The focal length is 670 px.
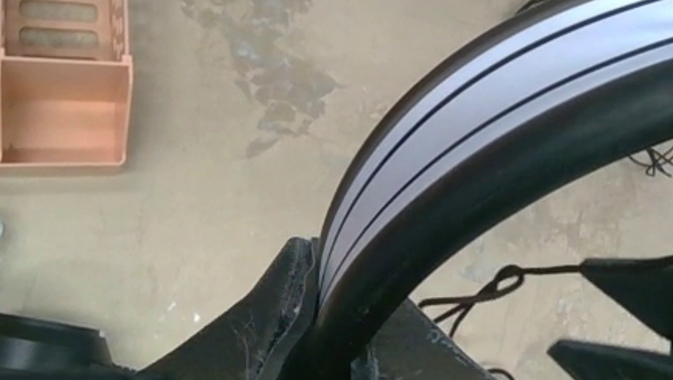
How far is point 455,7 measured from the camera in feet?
2.35

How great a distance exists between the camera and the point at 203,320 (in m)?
0.56

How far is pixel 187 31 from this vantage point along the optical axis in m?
0.59

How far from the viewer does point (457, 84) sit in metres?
0.09

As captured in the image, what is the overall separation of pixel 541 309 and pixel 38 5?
54.7cm

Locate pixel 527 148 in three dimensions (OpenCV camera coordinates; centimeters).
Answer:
(2.0, -0.4, 7.0)

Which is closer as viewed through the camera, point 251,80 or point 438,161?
point 438,161

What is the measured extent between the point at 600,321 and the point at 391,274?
0.71 metres

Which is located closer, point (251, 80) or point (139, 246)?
point (139, 246)

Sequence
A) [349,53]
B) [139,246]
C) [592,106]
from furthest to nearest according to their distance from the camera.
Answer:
[349,53] > [139,246] > [592,106]

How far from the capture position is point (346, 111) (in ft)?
2.10

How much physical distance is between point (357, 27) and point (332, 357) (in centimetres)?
60.4

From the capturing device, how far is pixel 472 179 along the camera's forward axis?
0.239ft

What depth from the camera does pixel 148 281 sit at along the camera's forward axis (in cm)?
54.2

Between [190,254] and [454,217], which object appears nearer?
[454,217]

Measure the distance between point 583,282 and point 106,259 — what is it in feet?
1.58

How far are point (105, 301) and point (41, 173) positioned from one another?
0.11 m

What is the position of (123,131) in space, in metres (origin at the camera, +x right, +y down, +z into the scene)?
(-0.156, -0.044, 0.502)

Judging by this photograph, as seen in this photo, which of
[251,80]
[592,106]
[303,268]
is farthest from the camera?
[251,80]

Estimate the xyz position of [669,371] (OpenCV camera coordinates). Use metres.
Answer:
(0.172, 0.094, 0.343)

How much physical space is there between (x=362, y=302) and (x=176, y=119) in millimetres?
516

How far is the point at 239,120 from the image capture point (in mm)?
595

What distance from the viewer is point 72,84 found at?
0.50 m
